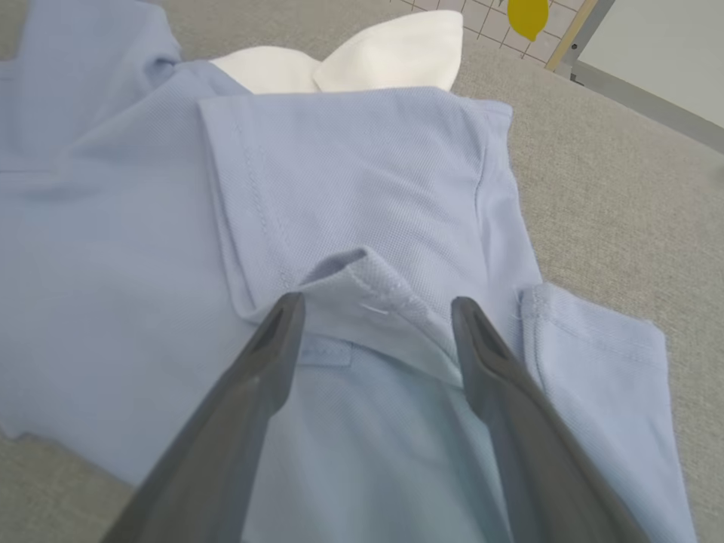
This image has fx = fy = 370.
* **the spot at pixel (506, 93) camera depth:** 27.1cm
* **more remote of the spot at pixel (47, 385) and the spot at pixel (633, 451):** The spot at pixel (633, 451)
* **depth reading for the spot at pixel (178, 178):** 15.4cm
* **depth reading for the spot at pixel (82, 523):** 12.7cm
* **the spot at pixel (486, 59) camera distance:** 29.3cm
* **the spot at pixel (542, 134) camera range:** 25.3cm
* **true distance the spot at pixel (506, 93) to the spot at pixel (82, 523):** 33.4cm
